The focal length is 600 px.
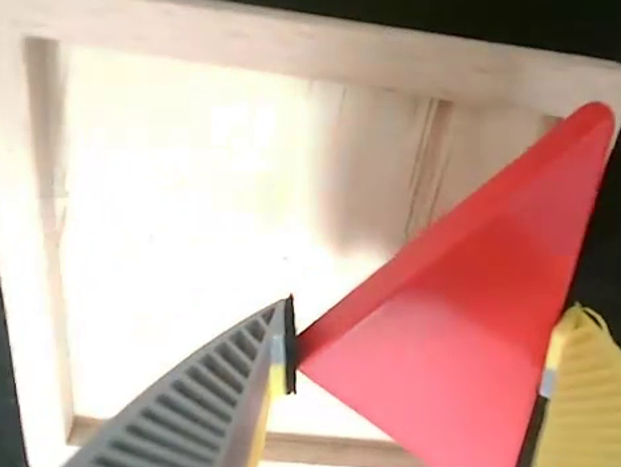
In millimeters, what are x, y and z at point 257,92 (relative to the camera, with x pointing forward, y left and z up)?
(116, 10, 27)

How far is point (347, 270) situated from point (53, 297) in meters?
0.065

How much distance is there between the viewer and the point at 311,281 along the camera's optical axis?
0.448 feet

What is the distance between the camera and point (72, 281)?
0.135 meters

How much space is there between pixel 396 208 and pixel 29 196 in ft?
0.243

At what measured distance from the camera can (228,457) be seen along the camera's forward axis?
0.289 feet

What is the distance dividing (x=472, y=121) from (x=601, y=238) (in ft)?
0.140

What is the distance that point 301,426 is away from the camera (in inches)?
6.19

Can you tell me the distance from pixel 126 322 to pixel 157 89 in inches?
2.20

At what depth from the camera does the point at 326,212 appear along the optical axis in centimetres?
12.8

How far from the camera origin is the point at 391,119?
118mm

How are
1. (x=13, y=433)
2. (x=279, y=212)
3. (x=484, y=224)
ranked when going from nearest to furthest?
(x=484, y=224)
(x=279, y=212)
(x=13, y=433)

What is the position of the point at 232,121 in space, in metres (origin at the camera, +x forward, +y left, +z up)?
(0.118, 0.015, 0.022)

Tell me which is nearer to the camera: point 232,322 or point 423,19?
point 423,19

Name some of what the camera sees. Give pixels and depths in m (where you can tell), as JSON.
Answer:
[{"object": "tray", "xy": [314, 52], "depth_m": 0.109}, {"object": "red triangle", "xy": [466, 315]}]

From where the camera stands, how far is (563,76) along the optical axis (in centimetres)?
11.0

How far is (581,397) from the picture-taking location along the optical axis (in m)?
0.101
